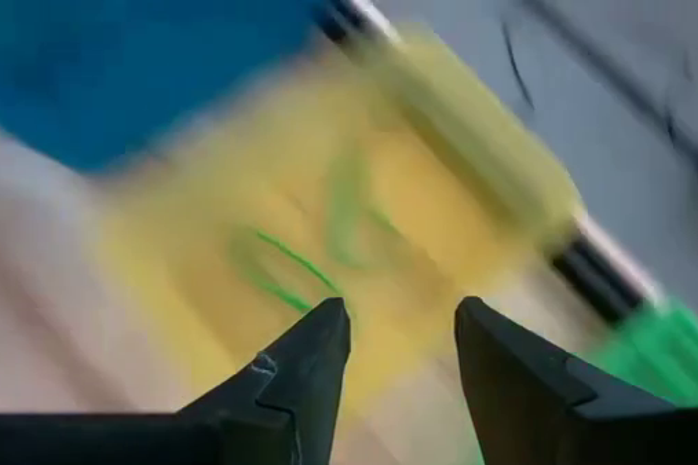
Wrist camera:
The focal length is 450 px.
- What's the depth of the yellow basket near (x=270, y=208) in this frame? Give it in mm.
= 258
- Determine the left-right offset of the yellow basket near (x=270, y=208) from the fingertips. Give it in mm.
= 66 left
